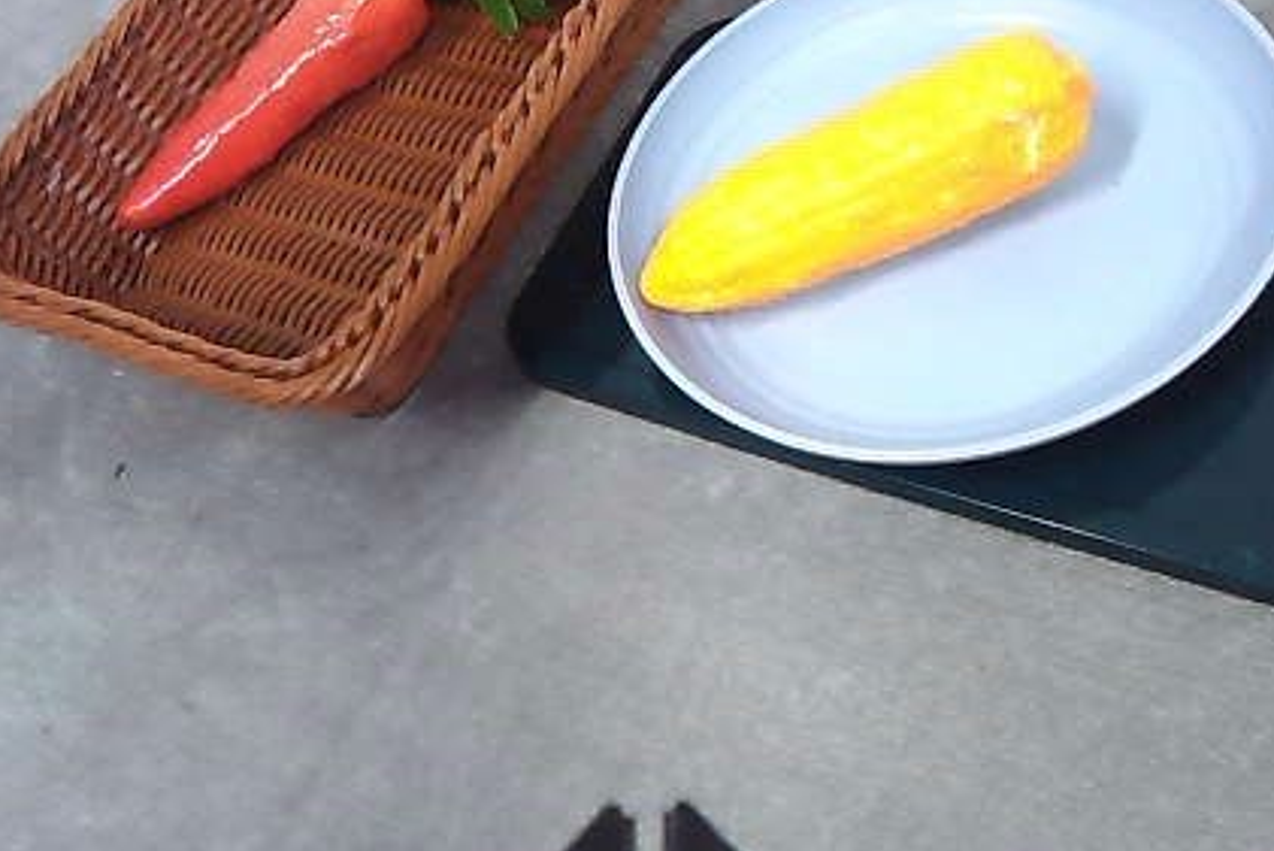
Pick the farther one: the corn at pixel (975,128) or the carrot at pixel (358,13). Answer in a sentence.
Of the corn at pixel (975,128) and the carrot at pixel (358,13), the one farther from the camera is the carrot.
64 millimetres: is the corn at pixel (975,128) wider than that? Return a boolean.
False
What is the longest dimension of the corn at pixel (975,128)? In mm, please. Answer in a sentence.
At its longest, the corn at pixel (975,128) measures roughly 137 millimetres.
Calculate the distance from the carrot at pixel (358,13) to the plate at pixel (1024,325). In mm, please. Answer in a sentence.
Measured in 3D, the distance from the carrot at pixel (358,13) to the plate at pixel (1024,325) is 260 millimetres.
